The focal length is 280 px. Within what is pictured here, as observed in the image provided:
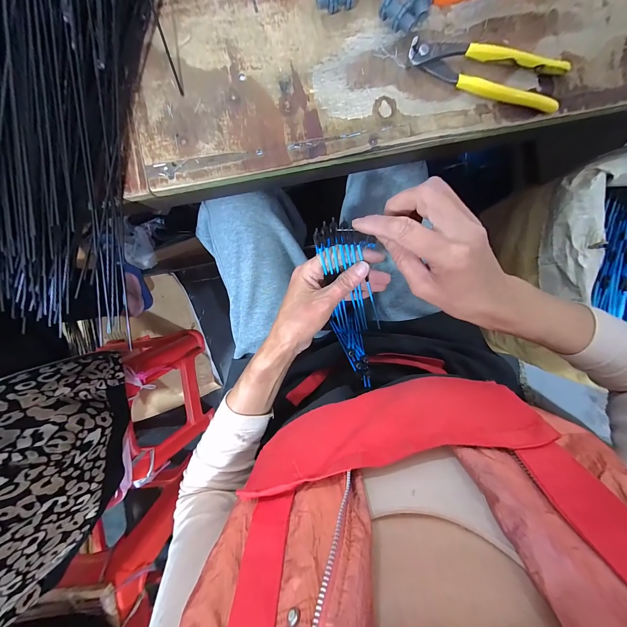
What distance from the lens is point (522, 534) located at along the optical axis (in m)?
0.147

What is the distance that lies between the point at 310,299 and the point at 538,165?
932 millimetres

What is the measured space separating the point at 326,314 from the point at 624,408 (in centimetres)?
30.1

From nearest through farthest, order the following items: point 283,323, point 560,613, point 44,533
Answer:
1. point 560,613
2. point 283,323
3. point 44,533

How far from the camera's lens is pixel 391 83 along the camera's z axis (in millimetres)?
307

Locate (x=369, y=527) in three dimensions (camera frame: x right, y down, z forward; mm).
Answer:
(34, 131, 171)

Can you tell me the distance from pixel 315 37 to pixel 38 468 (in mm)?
714

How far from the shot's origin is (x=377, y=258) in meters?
0.278

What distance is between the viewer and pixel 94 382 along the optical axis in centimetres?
55.4

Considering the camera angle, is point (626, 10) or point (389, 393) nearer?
point (389, 393)

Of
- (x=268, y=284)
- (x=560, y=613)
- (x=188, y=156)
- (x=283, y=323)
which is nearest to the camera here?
(x=560, y=613)

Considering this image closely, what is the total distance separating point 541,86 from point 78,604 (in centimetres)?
122.3

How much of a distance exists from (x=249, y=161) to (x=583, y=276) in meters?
0.443

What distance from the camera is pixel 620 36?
29.3cm

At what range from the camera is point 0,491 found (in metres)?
0.400

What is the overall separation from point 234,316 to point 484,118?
39.9 cm

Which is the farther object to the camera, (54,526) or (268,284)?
(54,526)

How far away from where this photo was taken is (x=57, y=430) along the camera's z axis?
474 millimetres

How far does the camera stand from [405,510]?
0.187m

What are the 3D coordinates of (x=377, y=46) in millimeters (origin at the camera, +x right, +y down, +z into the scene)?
(70, -293, 304)

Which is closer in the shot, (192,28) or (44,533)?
(192,28)

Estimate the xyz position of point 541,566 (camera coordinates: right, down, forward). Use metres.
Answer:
(0.111, 0.124, 0.136)

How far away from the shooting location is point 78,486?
19.55 inches
